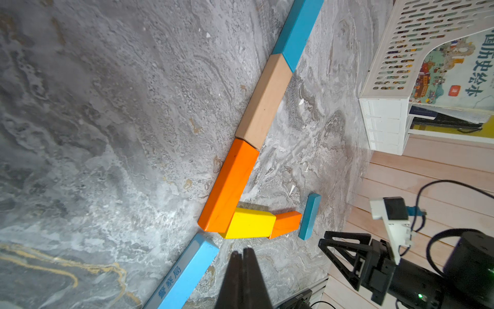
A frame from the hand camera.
The straight-line distance between the teal leg block at 304,12 and the yellow body block at 251,223 is 226 mm.
Between the orange body block at 229,187 and the yellow body block at 251,223, the object deeper in the scene is the yellow body block.
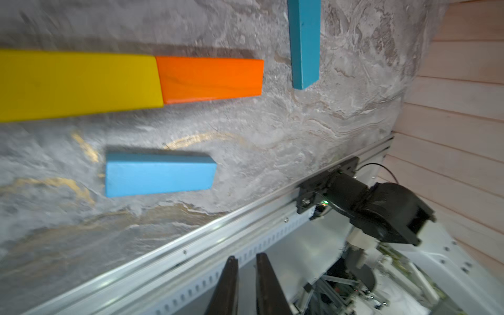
The straight-line distance between the yellow body block at 55,84 and the orange block at 195,79 is 75 mm.
Between the yellow body block at 55,84 and the orange block at 195,79, the object deeper in the scene is the orange block.
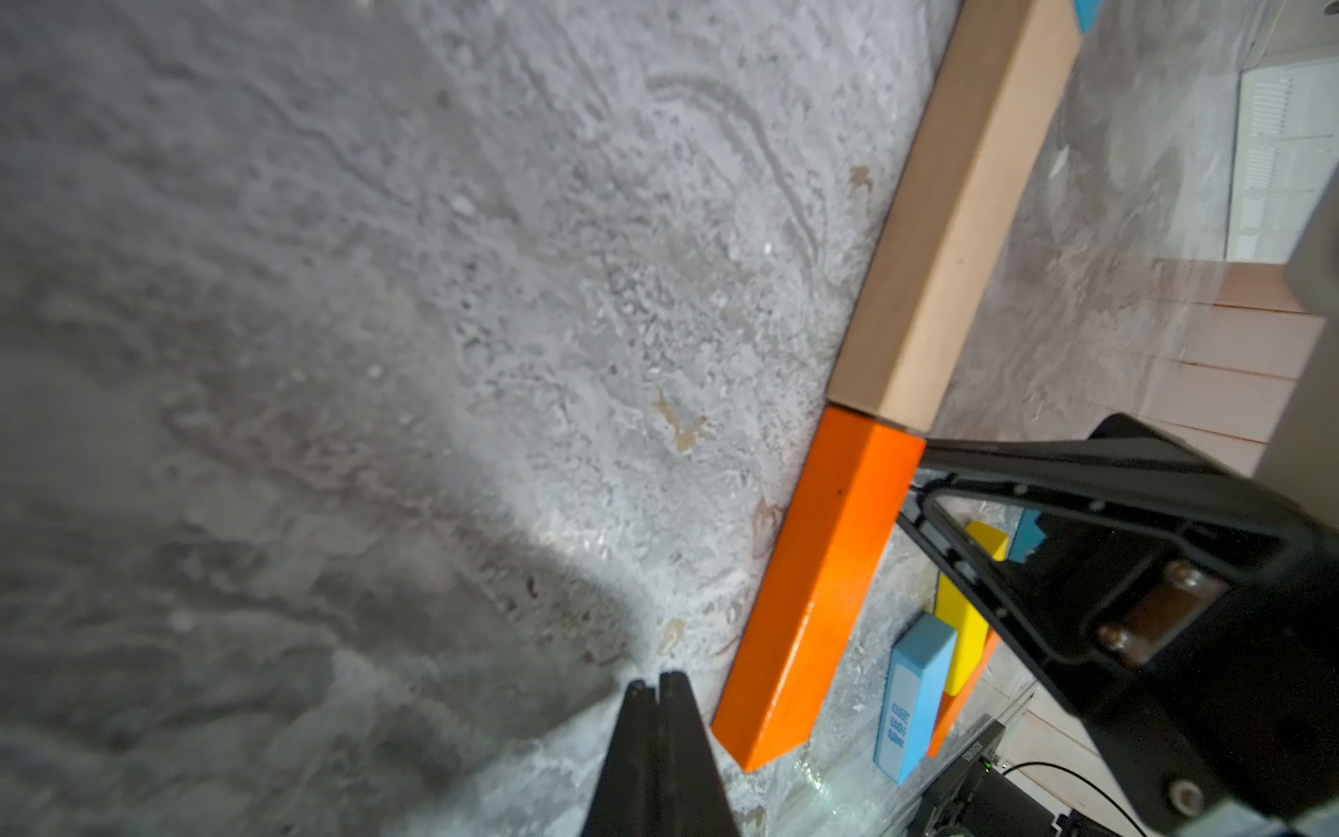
The straight-line distance between the light blue block at 923,652 and the orange block at 862,460 is 141 mm.
Between the orange block at 862,460 and the light blue block at 923,652, the object deeper in the scene is the light blue block.
